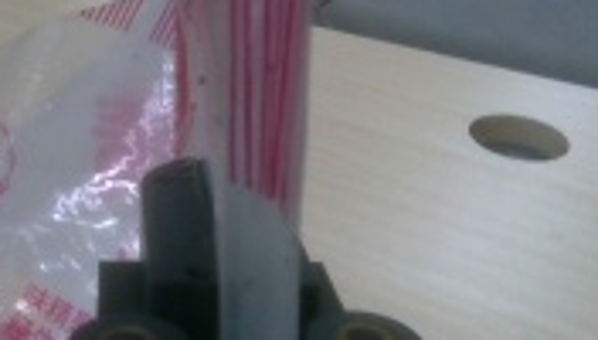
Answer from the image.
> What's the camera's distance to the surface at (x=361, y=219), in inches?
The depth is 14.1 inches.
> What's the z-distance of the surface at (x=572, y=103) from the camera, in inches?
Roughly 18.7 inches.
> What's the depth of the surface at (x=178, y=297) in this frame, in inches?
I'd estimate 3.1 inches.
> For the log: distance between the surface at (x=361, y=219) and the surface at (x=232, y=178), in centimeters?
My estimate is 28.6 centimeters.
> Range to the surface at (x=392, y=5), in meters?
Somewhere near 2.090 meters.
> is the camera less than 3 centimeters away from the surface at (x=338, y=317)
No
